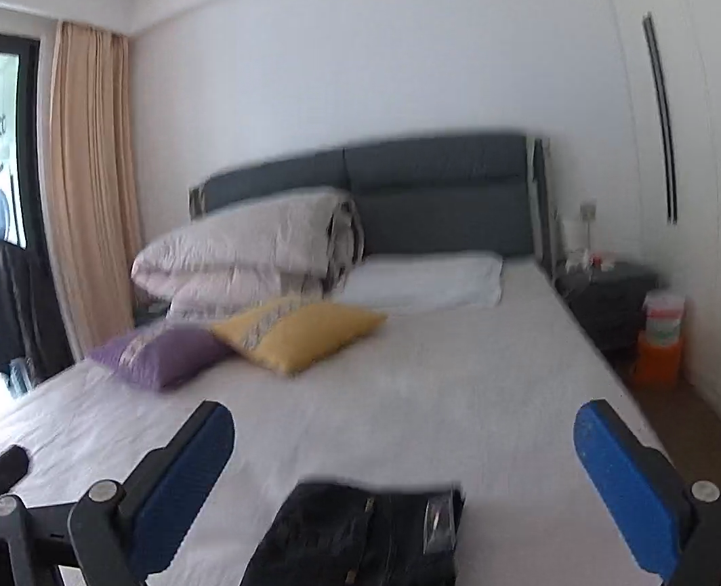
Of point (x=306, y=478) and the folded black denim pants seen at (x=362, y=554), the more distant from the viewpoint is point (x=306, y=478).
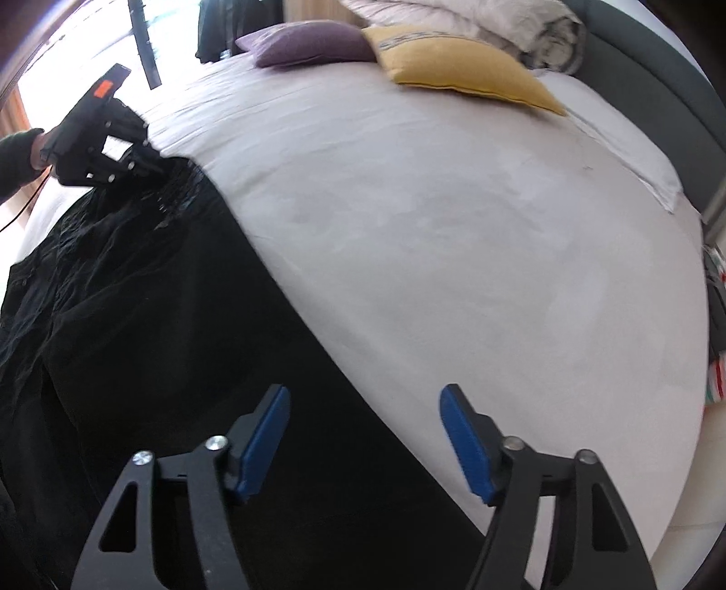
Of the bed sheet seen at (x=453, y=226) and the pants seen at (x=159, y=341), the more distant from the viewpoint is the bed sheet.
